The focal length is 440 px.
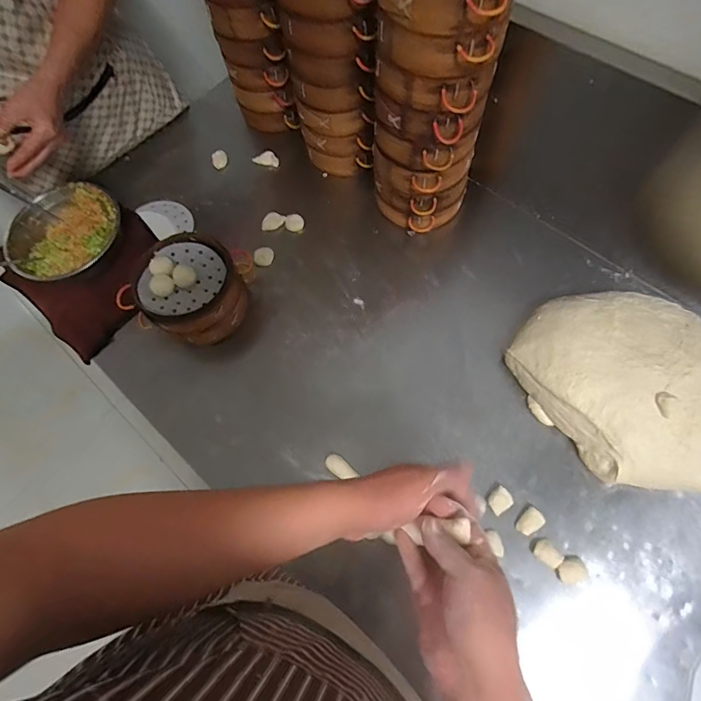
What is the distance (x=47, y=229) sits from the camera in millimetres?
892

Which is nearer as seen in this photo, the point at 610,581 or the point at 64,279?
the point at 610,581

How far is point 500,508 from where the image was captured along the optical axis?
25.38 inches

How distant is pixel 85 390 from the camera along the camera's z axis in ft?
5.05

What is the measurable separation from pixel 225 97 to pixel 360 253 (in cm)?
61.5

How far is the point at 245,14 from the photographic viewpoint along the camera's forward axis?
2.534ft

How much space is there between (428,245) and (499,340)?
9.39 inches

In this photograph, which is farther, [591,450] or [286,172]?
[286,172]

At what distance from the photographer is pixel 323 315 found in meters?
0.81

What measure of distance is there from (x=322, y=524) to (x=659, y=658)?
0.54m

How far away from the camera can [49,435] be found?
155.8 cm

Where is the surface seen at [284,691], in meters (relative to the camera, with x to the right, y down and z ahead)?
(-0.040, 0.206, 0.267)

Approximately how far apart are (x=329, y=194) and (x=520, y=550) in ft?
2.48

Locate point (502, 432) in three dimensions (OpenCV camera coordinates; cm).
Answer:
(24.1, 13.0, 70.1)

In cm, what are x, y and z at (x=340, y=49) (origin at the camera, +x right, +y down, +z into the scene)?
(-1.5, -46.7, 68.5)

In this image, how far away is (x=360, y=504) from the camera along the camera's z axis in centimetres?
38.5

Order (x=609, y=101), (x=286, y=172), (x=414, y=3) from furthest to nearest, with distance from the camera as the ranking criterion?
(x=286, y=172)
(x=609, y=101)
(x=414, y=3)

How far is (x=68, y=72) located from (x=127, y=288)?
369mm

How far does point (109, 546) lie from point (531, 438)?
593 millimetres

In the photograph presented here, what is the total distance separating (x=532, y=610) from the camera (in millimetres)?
597

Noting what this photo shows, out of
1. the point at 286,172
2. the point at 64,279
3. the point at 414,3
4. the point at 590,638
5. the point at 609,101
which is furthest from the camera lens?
the point at 286,172

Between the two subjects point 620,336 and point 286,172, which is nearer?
point 620,336

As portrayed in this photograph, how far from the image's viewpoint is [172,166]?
3.528 feet
